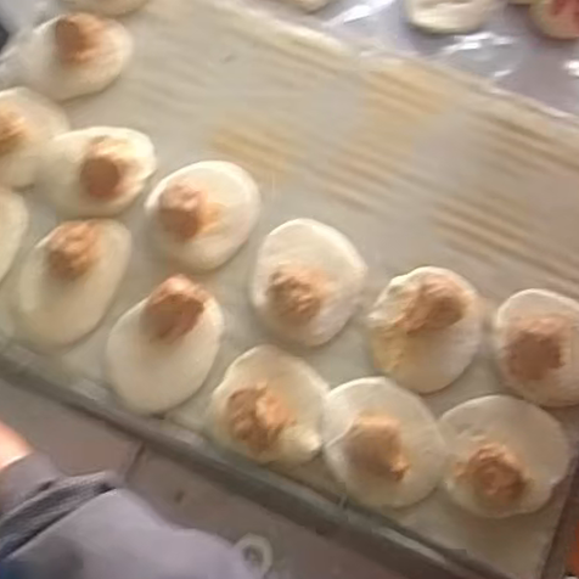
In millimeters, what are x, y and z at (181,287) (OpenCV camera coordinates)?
(-85, -1, 632)

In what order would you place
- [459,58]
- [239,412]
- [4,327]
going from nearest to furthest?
1. [239,412]
2. [4,327]
3. [459,58]

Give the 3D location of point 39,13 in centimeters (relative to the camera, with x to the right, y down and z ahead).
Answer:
(-24.0, -26.5, 76.3)

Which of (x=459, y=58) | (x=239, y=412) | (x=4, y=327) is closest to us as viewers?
(x=239, y=412)

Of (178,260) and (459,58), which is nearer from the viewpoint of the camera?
(178,260)

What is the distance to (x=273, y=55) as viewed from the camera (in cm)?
74.8

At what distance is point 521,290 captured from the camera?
67.1 cm

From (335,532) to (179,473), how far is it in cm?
12.7

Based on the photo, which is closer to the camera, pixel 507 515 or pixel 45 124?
pixel 507 515

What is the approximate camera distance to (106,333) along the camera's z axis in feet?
2.146

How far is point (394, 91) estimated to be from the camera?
730 mm

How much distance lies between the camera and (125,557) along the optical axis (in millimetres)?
394

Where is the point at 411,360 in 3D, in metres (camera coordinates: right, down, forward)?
(0.096, 0.056, 0.637)

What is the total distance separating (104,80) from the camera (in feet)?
2.411

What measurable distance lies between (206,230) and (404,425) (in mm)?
228

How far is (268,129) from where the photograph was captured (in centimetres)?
72.0

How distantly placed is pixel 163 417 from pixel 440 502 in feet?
0.724

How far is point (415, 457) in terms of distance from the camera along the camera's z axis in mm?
612

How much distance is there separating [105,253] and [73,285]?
0.038 metres

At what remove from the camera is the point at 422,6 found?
2.697ft

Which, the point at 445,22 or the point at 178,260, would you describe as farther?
the point at 445,22

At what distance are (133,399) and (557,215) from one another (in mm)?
386

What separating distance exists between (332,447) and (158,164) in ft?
0.939
